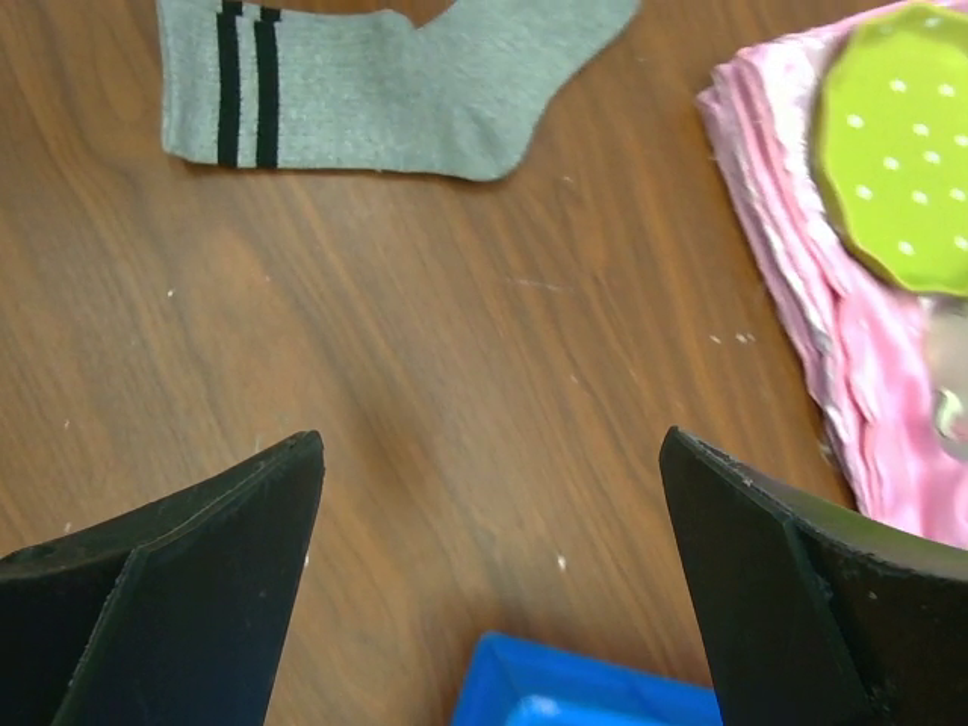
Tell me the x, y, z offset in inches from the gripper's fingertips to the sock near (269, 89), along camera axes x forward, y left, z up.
[6.2, 4.6, 6.5]
